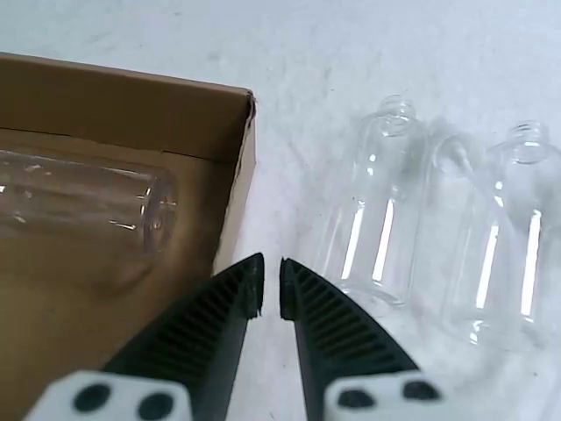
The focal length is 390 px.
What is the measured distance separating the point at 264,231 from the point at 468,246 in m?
0.104

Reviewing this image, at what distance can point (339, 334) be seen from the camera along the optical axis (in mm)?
95

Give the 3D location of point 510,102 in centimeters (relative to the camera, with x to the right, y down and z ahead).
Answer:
(13.9, -6.8, 24.9)

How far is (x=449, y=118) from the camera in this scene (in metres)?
0.239

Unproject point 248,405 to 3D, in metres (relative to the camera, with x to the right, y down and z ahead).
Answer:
(-0.017, 0.082, 0.167)

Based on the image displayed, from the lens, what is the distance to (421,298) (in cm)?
18.8

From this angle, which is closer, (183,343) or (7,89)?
(183,343)

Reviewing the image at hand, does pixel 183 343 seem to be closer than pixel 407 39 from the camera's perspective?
Yes

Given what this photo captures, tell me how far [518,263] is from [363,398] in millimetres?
163

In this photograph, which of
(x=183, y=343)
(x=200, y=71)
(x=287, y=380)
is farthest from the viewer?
(x=200, y=71)

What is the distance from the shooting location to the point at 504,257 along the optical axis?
0.658ft

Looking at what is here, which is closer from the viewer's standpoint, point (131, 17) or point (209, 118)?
point (209, 118)

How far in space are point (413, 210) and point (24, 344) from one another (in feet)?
0.634

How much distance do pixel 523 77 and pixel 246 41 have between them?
183 millimetres

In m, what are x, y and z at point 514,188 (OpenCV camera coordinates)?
(0.125, -0.012, 0.219)

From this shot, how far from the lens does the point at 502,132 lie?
0.776ft

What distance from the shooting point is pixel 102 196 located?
0.200 metres

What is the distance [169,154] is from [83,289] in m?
0.081

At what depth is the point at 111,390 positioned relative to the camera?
7.3 centimetres

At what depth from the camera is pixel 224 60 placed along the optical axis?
25.1 centimetres

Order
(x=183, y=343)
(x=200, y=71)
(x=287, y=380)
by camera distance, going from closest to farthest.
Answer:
1. (x=183, y=343)
2. (x=287, y=380)
3. (x=200, y=71)

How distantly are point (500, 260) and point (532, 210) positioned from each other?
0.038 m

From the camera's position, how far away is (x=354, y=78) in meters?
0.250
